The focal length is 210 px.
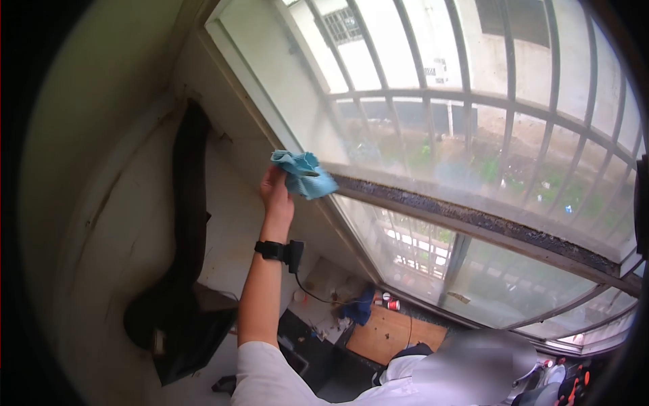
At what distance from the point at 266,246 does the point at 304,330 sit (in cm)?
139.0

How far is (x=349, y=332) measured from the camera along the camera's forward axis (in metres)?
1.35

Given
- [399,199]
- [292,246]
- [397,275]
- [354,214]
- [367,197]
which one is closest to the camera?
[292,246]

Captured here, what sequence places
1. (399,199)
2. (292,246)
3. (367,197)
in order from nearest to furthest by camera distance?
(292,246), (399,199), (367,197)

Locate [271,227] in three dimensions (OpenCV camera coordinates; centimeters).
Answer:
(-12.8, 3.9, 40.8)

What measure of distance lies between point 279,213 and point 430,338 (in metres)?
1.36

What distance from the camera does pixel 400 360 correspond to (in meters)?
0.48

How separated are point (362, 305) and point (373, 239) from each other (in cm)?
55.3

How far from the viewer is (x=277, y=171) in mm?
448

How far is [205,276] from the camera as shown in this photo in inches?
41.47

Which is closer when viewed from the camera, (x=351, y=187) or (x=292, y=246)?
(x=292, y=246)

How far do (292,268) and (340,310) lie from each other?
3.951 feet

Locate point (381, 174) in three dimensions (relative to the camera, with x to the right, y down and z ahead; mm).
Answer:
(110, -79, 480)

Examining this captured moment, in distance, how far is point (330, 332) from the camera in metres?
1.41

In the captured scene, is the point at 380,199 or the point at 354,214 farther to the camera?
the point at 354,214

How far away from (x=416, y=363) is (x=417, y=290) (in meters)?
0.91

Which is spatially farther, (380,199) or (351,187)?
(351,187)

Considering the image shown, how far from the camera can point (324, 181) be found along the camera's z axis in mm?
525

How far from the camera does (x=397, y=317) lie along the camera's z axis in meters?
1.30

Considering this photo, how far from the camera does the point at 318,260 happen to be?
1841 millimetres

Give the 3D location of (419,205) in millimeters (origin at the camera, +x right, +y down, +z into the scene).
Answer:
(187, -6, 432)

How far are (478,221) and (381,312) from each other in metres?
1.24

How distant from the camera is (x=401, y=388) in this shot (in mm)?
299
